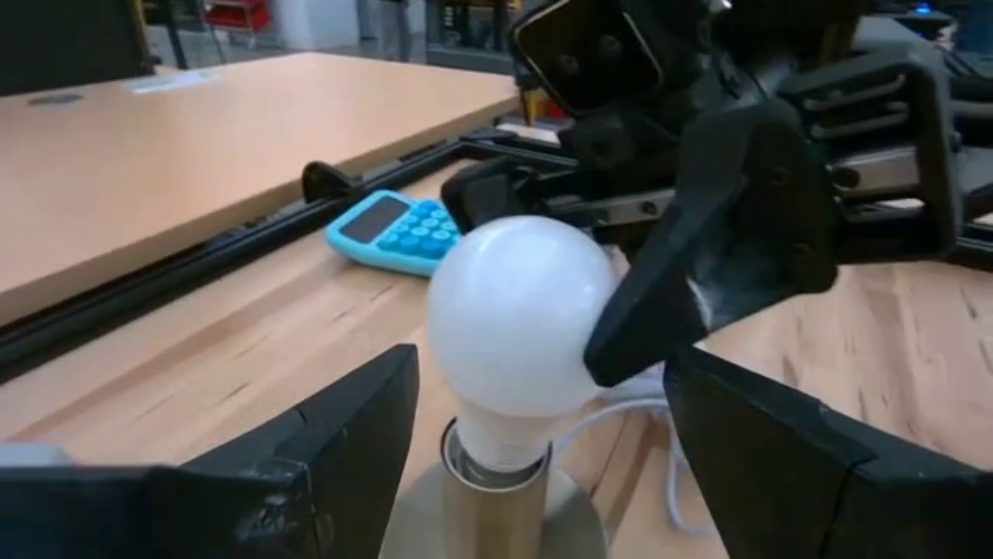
### Gripper's leading side when heading for the blue calculator, camera view: left or right?
left

### Does the bulb fail to be farther from the lens than the blue calculator?
yes

### Taking leftward in the camera view as positive, is the sideways position of the blue calculator minus that of the gripper positive or negative?
positive

